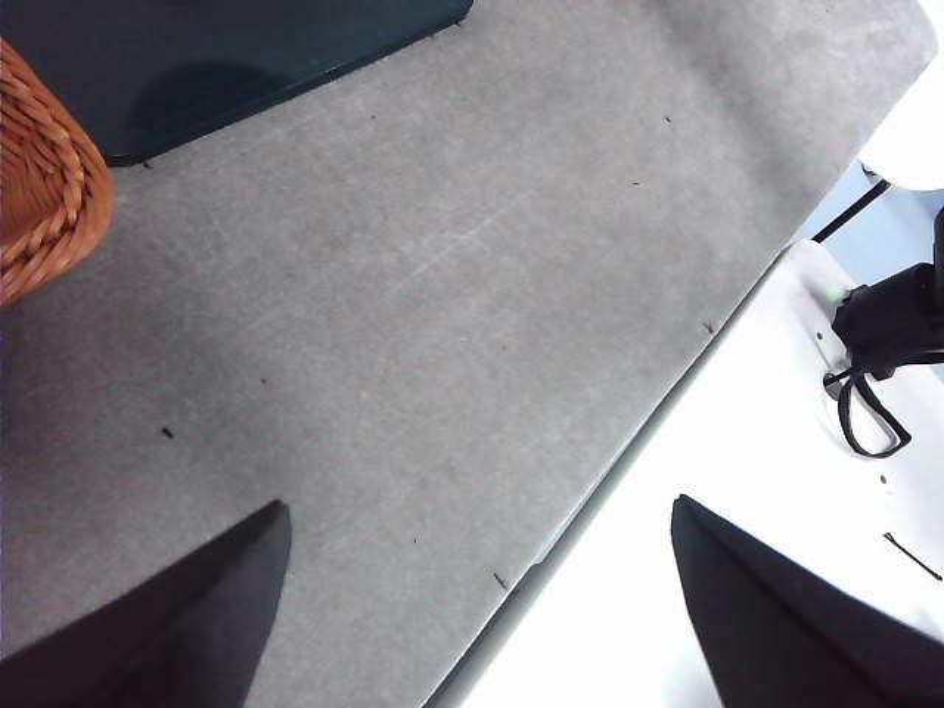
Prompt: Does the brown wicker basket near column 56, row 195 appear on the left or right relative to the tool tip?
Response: Compared with the jaws, the brown wicker basket near column 56, row 195 is off to the left.

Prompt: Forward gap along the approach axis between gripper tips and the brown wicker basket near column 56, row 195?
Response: The approach-axis offset between the TCP and the brown wicker basket near column 56, row 195 is 123 mm.

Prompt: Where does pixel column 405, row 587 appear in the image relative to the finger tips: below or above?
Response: Pixel column 405, row 587 appears below the finger tips in the image.

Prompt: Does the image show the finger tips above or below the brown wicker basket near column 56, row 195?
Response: In the image, the finger tips are below the brown wicker basket near column 56, row 195.

